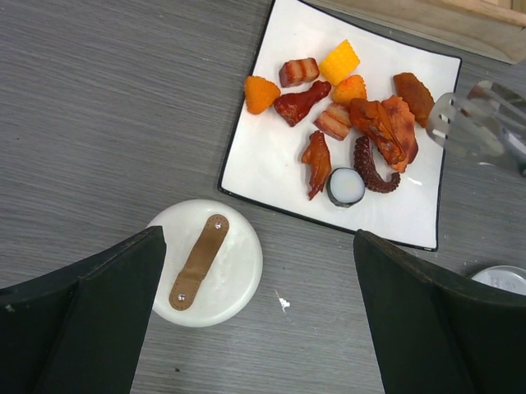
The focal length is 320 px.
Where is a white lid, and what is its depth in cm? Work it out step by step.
Location: (238, 271)
Edges: (201, 199), (211, 325)
Span in the image = √((211 − 201)² + (325 − 199)²) = 126 px
True span ≈ 10.3 cm
Depth = focal length × true span ÷ span in the image = 320 × 10.3 ÷ 126 = 26.2 cm
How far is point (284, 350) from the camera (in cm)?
28.8
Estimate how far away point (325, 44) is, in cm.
32.5
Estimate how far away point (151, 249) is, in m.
0.13
